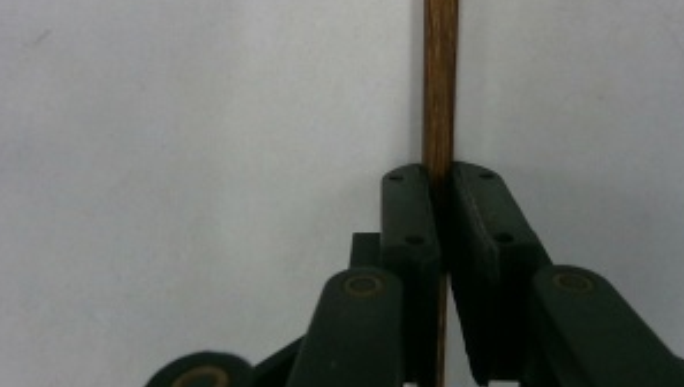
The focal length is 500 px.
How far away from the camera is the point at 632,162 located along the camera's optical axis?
101mm

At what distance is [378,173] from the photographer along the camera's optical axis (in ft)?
0.352

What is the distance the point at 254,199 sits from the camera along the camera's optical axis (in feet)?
0.365

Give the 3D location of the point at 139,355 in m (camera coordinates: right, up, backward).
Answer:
(-0.046, -0.037, -0.123)

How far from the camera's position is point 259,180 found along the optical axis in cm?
11.0

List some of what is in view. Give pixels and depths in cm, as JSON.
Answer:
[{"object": "brown wooden chopstick", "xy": [441, 33], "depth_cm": 9.8}]

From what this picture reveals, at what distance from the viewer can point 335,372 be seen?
5.4 cm

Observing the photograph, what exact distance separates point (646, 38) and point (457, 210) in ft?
0.183

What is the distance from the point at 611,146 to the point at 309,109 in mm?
65

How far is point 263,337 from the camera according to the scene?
119 millimetres

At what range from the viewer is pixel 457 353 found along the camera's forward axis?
105 millimetres

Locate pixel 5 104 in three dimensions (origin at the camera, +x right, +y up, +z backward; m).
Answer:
(-0.070, 0.019, -0.112)

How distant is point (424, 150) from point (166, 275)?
6.4 centimetres

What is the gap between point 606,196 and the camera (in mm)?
103

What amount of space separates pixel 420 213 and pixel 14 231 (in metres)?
0.093
